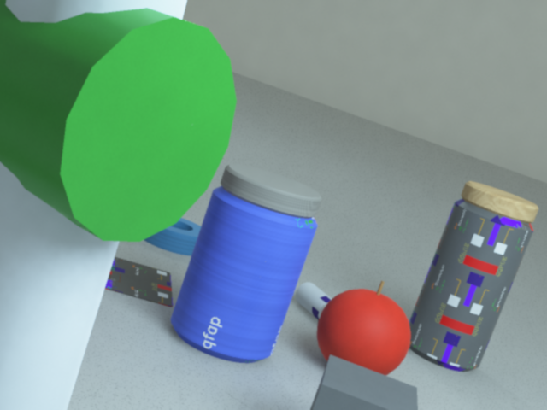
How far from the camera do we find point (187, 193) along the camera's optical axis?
30.3cm

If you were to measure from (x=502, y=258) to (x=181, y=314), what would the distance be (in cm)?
27.7

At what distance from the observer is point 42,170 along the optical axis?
0.263 meters

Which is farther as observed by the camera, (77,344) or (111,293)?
(111,293)

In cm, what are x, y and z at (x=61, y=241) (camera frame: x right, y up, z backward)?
(-6.7, -1.2, -28.7)

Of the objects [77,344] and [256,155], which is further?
[256,155]

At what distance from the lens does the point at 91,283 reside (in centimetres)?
30.1

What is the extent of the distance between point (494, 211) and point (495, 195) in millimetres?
13

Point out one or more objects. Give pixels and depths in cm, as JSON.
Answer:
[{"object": "card", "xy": [140, 282], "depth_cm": 70.6}, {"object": "jar", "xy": [471, 276], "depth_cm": 74.0}]

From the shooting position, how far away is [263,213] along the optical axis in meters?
0.585

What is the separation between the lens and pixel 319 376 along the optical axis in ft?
2.094

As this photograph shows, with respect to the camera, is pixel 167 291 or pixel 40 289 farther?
pixel 167 291

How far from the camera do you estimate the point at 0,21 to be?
27.7 centimetres

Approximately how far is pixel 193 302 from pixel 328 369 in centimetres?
13.8

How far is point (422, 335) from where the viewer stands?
76.0 cm

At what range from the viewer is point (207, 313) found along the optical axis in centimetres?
59.7

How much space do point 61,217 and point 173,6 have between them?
7.5cm

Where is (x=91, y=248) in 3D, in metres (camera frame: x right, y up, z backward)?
(-0.059, -0.014, -0.295)
